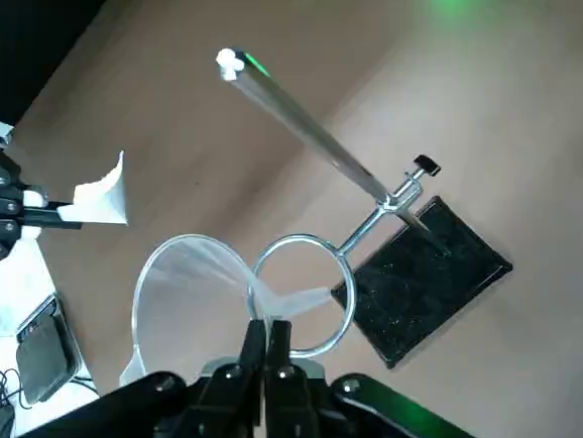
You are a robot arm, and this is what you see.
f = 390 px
<question>Check whether the width of the black base plate is under 22 cm.</question>
<answer>Yes</answer>
